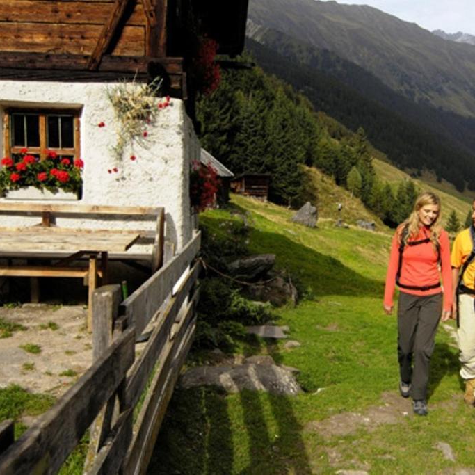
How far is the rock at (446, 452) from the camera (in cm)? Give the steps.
Endpoints: (439, 441), (454, 461)
Physical size ~ 26.8 cm
Apparent size = sqrt((454 - 439)**2 + (461 - 441)**2) = 25 px
Focal length ~ 460 px
Depth = focal length * physical size / apparent size = 460 * 26.8 / 25 = 493.1 cm
